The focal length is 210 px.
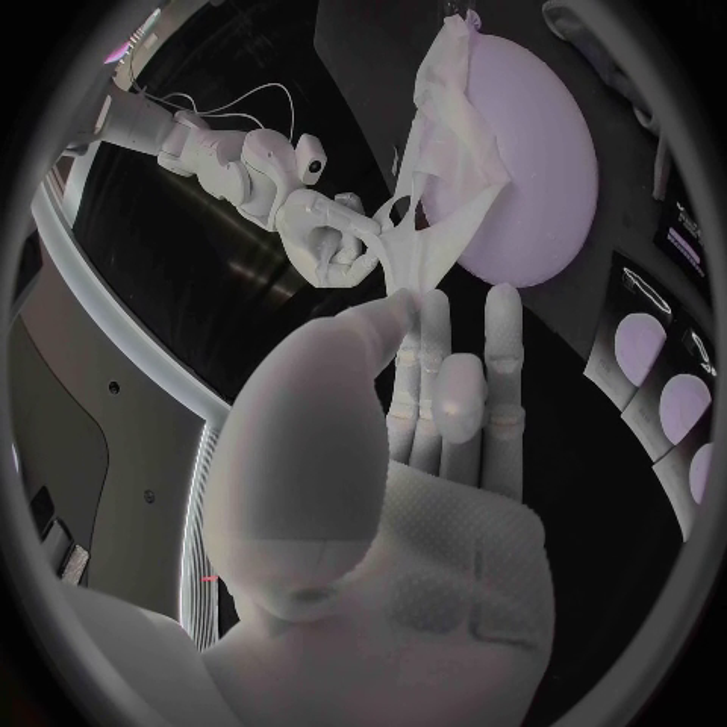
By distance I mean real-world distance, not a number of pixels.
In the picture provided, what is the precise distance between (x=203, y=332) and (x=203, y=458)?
2.308ft

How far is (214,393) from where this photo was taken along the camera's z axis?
140.5cm

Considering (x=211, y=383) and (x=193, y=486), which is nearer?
(x=193, y=486)

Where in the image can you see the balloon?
[539, 168]

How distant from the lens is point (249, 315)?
3.976 feet

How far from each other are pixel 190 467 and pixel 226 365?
0.652 m

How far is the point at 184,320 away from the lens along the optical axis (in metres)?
1.064

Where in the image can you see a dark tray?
(667,365)

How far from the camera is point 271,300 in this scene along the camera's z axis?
1.208 meters

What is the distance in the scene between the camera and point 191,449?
105.4 centimetres

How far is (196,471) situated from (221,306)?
899mm

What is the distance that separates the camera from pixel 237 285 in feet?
3.516

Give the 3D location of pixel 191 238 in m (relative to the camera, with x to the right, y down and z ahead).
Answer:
(-0.965, -0.563, 0.811)

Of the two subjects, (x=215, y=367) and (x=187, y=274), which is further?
(x=215, y=367)

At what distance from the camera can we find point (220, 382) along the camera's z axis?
55.79 inches

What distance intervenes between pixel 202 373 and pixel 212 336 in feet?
1.103

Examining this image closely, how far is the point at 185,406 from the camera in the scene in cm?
112.3

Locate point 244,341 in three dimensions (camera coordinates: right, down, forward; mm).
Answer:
(-856, -134, 1299)
